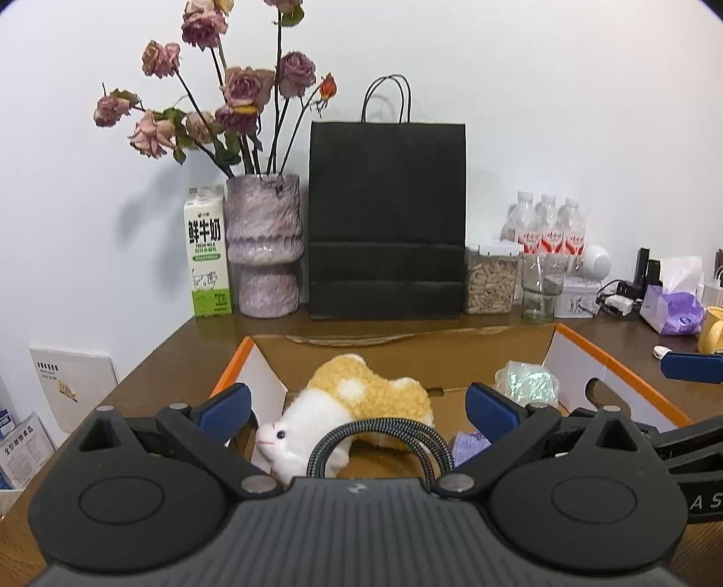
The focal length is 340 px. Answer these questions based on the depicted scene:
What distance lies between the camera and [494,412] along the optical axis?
11.3 centimetres

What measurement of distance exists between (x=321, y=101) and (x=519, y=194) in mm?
416

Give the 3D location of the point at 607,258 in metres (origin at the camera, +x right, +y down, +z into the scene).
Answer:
(0.541, -0.097, 0.584)

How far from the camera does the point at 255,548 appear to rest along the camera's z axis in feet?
0.134

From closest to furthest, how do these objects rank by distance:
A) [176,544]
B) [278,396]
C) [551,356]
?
[176,544]
[278,396]
[551,356]

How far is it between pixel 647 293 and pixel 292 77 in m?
0.747

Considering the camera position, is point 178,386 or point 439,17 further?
point 439,17

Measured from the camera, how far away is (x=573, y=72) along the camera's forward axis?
20.26 inches

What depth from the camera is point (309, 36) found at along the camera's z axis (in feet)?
1.667

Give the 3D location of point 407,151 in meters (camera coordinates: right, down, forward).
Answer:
(0.076, -0.236, 0.488)

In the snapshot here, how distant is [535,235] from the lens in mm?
578

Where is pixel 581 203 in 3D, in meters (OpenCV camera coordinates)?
(0.495, -0.221, 0.609)

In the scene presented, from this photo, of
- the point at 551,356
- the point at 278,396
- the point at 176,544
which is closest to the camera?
the point at 176,544

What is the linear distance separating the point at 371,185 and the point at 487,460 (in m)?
0.490

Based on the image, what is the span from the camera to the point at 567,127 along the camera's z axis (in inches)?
22.01

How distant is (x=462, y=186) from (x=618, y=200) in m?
0.477

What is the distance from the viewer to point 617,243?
63.5 cm

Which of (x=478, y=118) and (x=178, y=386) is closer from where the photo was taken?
(x=178, y=386)

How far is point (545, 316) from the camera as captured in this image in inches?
21.15

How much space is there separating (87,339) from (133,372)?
0.552 meters

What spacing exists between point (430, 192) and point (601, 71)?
60.9cm

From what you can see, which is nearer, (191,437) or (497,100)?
(191,437)

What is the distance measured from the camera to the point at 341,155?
49.4 centimetres
